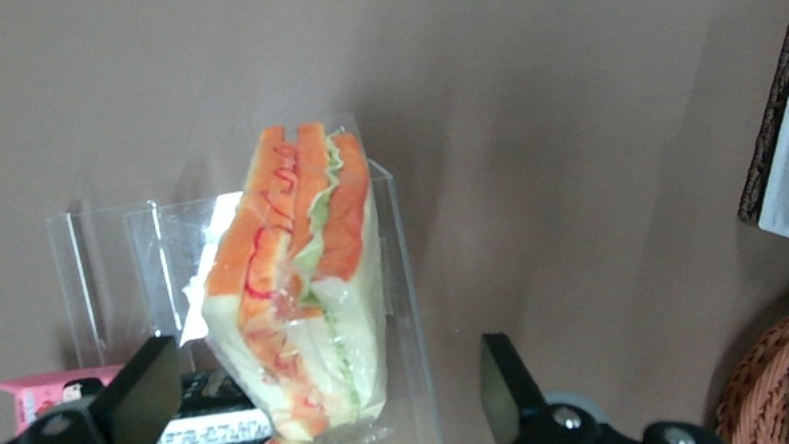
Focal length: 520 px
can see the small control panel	false
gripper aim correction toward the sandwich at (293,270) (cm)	left 1.3; up 1.8
